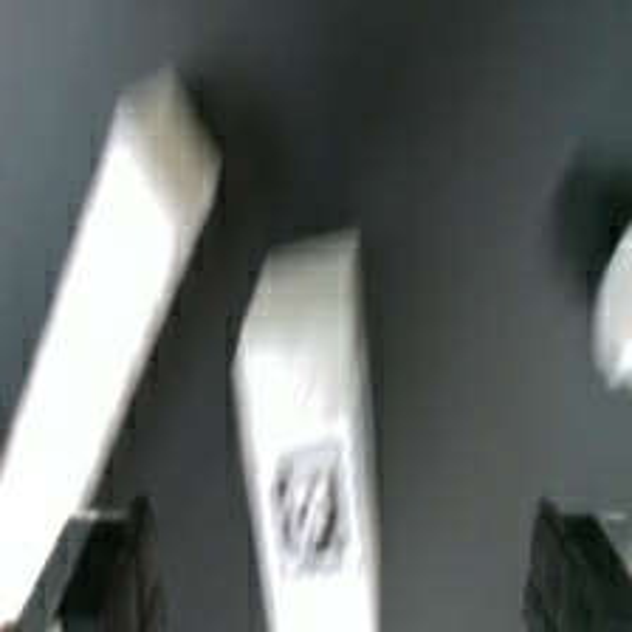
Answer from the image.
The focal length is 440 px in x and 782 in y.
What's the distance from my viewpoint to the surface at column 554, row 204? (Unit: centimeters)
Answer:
About 13.1 centimeters from the camera.
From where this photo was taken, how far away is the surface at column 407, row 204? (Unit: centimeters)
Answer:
Looks like 13.6 centimeters.
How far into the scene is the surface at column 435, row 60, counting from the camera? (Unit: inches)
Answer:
It's about 4.9 inches away.
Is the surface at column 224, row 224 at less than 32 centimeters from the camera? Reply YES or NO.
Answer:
YES
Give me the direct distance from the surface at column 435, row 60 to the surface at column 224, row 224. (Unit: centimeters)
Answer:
I get 7.0 centimeters.
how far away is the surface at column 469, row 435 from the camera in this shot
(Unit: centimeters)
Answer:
The surface at column 469, row 435 sits about 15.1 centimeters away.
